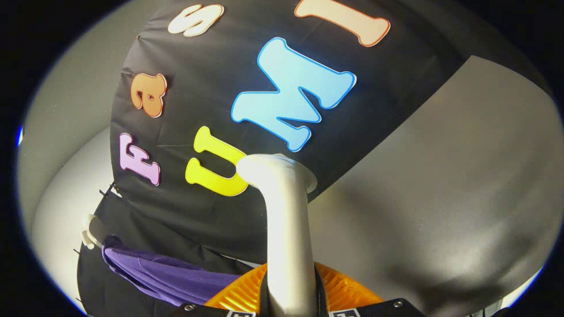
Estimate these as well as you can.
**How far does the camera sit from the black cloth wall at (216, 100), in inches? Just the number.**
23.9

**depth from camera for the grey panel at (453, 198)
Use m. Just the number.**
0.141

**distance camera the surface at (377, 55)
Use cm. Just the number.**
44.4

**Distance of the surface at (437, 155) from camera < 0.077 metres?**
no

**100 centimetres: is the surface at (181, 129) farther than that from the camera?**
no

